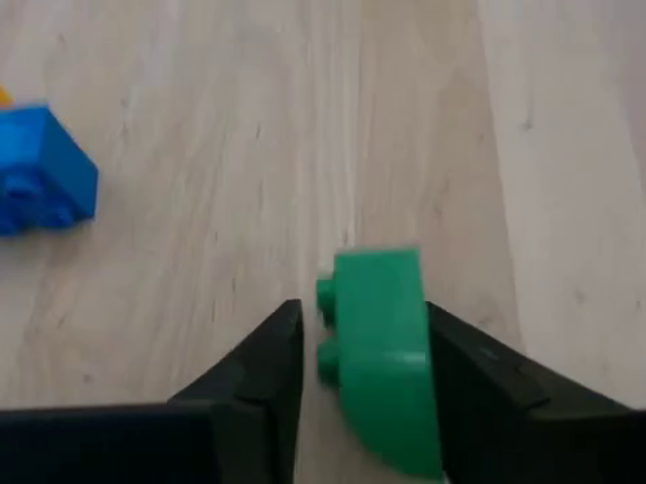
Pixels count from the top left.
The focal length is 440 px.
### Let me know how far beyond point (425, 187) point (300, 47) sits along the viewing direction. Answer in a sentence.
Along the viewing axis, point (300, 47) lies beyond point (425, 187) by 25 mm.

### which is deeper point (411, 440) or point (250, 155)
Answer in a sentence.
Between point (411, 440) and point (250, 155), the more distant from the lens is point (250, 155).

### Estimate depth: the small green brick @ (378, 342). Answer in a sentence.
The camera is separated from the small green brick @ (378, 342) by 92 mm.

